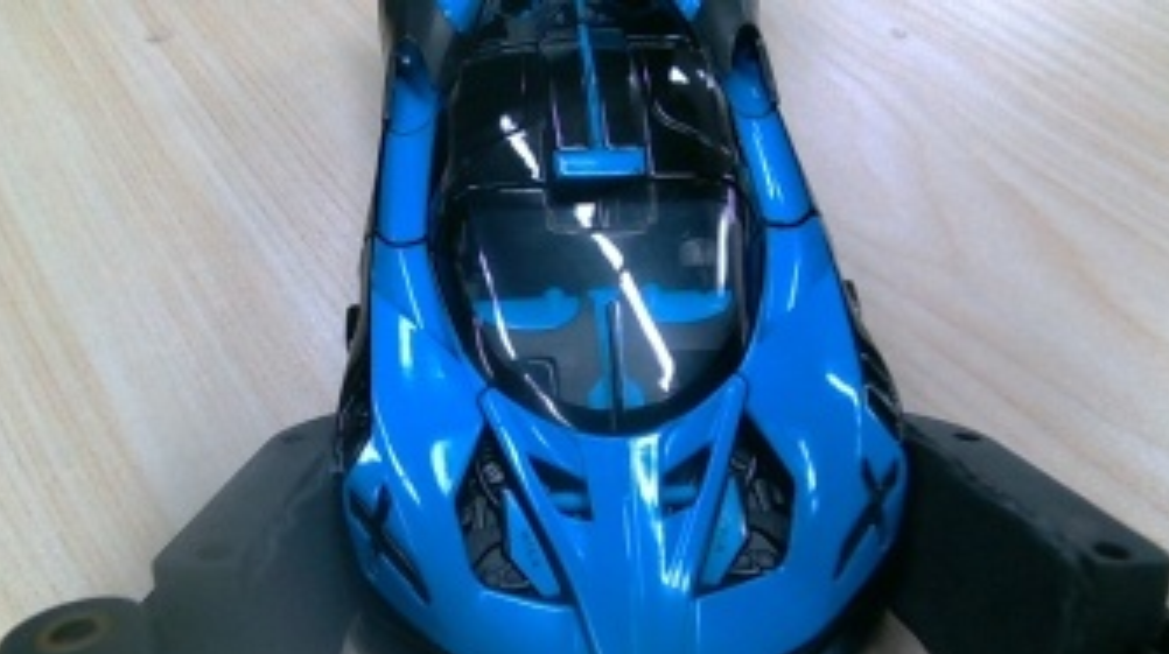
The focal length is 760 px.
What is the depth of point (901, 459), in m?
0.078
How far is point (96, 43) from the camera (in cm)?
16.6
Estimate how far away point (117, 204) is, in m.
0.141
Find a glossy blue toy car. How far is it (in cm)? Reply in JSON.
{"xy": [621, 452], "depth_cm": 7.7}
